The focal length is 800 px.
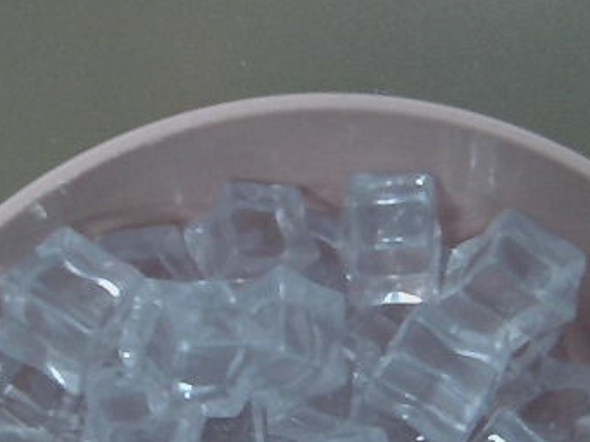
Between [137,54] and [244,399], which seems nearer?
[244,399]

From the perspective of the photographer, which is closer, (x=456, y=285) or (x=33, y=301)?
(x=33, y=301)

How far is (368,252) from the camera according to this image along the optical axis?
7.09 inches

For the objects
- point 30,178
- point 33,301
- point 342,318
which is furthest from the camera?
point 30,178

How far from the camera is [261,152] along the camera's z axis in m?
0.165

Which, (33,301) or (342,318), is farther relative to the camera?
(342,318)

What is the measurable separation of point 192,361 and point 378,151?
0.058 meters

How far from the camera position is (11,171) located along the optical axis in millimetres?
240

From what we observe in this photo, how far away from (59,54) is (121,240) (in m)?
0.105

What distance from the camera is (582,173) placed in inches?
6.46

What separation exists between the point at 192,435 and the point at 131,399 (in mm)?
16

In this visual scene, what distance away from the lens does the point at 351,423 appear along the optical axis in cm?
17.8

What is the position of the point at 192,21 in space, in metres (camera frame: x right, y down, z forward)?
(-0.033, -0.064, 0.259)

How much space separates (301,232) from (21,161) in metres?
0.108

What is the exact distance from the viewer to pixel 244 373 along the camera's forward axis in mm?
169

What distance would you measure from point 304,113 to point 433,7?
135mm

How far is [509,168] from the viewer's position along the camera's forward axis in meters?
0.169

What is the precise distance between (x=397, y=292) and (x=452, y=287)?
0.012m

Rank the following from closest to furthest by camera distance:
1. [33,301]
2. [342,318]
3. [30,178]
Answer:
[33,301] < [342,318] < [30,178]

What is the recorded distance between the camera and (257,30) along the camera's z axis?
26.2 cm

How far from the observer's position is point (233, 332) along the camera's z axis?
0.556 feet

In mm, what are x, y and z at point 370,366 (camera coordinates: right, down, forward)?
(17, 33, 181)

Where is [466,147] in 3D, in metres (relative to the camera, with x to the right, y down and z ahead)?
(0.034, -0.015, 0.165)
